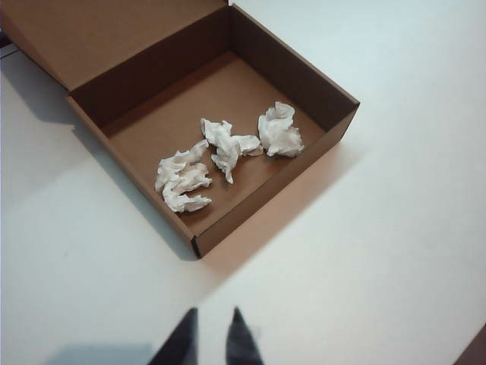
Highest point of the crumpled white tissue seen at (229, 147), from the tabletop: 4 centimetres.
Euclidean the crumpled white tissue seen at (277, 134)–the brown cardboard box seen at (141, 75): 15 centimetres.
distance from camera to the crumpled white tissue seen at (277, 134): 34 centimetres.
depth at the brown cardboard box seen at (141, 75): 36 centimetres.
